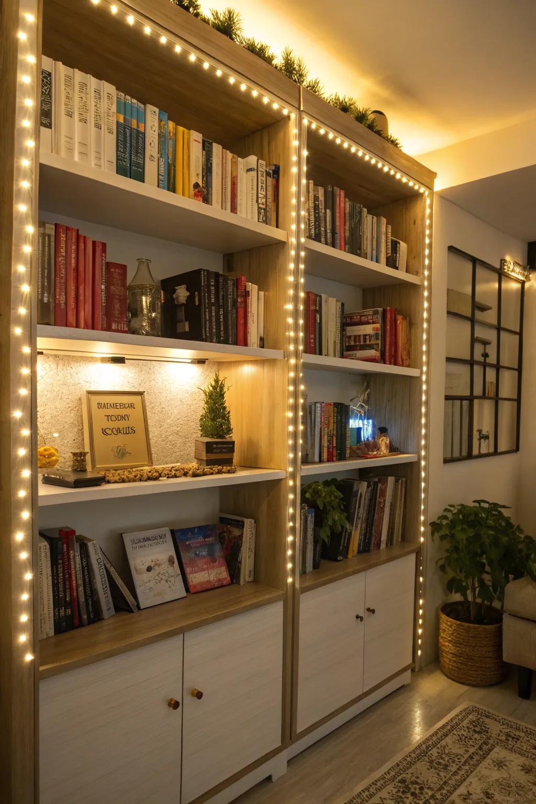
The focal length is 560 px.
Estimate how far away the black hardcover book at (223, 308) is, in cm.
178.5
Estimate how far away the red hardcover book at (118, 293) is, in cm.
152.6
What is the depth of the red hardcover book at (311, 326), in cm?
217.2
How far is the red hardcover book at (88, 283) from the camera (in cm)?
144.1
